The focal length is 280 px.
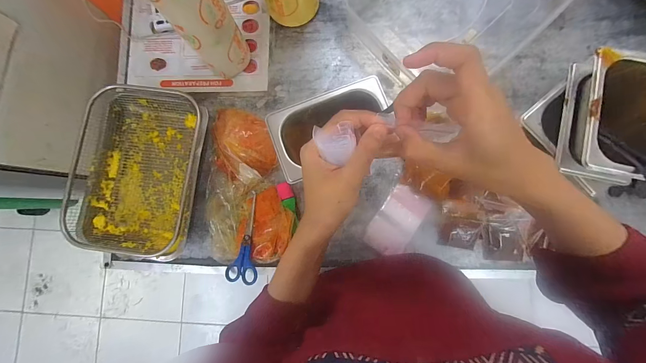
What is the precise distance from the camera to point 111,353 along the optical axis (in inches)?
53.54

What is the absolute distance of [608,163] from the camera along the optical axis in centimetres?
37.4

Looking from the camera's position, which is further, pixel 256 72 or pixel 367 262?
pixel 256 72

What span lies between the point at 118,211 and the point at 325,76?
18.81 inches

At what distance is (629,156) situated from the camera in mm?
385

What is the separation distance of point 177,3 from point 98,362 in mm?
1673

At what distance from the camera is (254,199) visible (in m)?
0.54

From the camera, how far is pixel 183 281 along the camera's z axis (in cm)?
134.4

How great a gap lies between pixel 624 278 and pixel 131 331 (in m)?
1.85

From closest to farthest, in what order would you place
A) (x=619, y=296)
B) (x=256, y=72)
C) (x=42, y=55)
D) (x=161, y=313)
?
(x=619, y=296)
(x=256, y=72)
(x=42, y=55)
(x=161, y=313)

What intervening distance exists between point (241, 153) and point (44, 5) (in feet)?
2.10

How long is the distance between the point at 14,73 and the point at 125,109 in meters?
0.29

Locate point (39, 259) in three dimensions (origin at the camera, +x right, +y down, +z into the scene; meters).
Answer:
(-1.327, 0.366, 1.312)

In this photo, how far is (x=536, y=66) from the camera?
53.7 centimetres

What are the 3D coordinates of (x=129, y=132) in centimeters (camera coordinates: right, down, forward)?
(-37.7, -9.6, 54.8)

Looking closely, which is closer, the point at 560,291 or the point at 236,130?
the point at 560,291

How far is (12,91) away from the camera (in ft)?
1.96

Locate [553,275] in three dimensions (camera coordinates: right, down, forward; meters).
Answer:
(0.250, 0.102, 0.304)

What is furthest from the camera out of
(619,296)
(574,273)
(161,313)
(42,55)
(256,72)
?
(161,313)

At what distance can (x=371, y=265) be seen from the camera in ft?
1.40

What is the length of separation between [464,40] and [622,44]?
29.1cm

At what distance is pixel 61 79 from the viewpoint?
2.333 ft

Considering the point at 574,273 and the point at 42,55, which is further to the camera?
the point at 42,55
